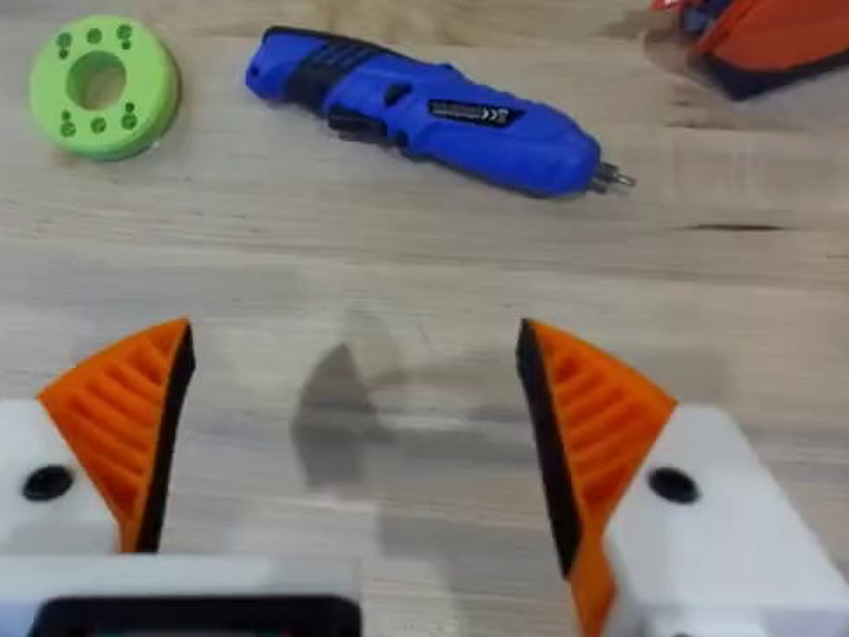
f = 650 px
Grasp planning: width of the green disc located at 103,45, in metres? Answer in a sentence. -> The real width of the green disc located at 103,45 is roughly 0.087 metres.
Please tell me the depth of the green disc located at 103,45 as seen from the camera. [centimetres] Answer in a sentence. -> The green disc located at 103,45 sits 39.2 centimetres from the camera.
